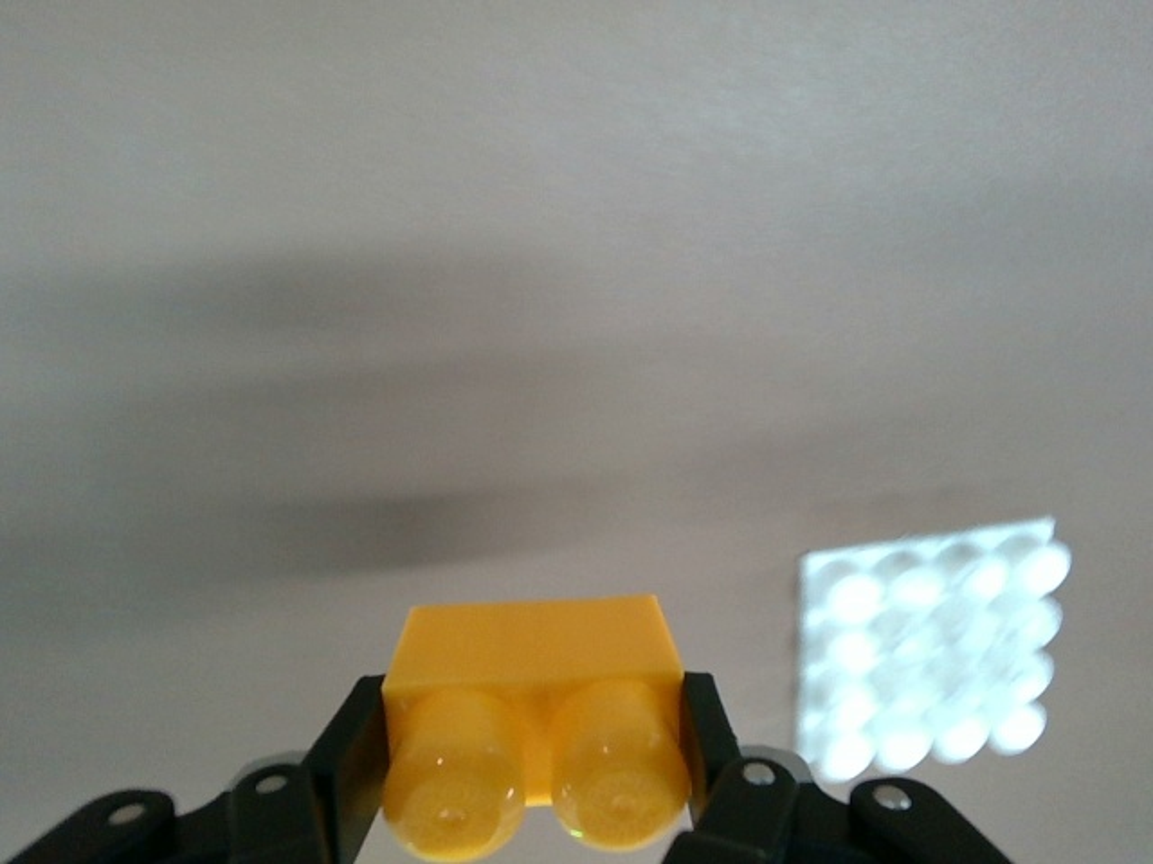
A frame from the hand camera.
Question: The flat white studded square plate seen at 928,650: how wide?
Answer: ~13.8cm

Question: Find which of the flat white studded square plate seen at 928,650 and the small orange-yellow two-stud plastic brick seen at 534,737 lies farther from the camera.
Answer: The flat white studded square plate

